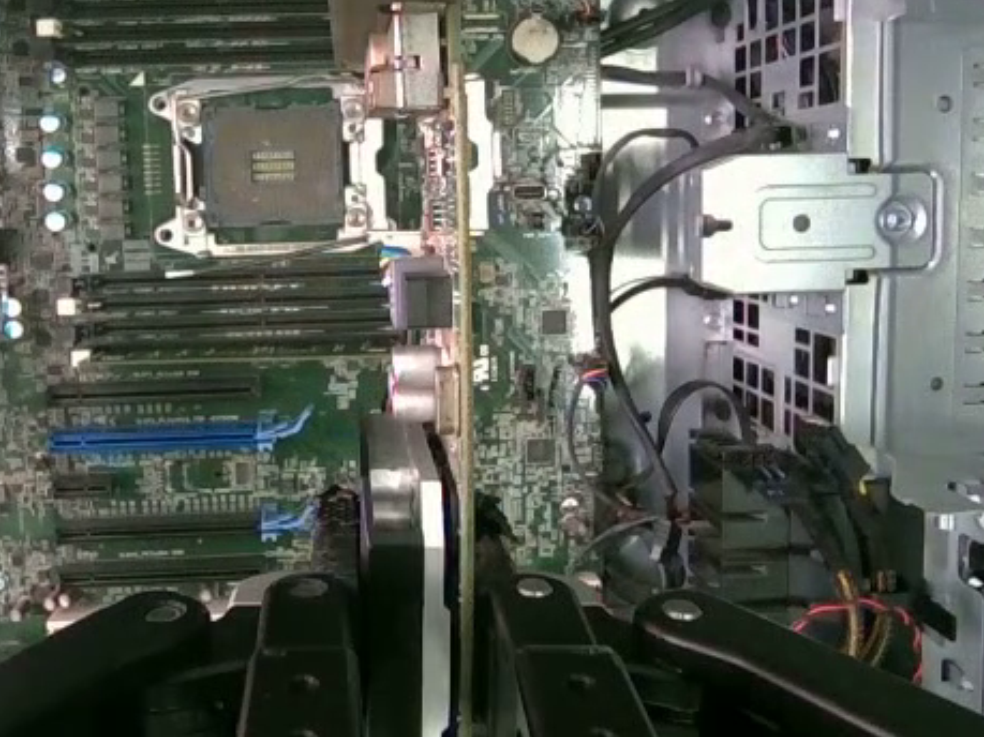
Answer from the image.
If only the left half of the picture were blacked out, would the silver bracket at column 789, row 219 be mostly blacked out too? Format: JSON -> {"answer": "no"}
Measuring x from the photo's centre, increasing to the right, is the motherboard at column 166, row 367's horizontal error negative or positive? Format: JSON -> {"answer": "negative"}
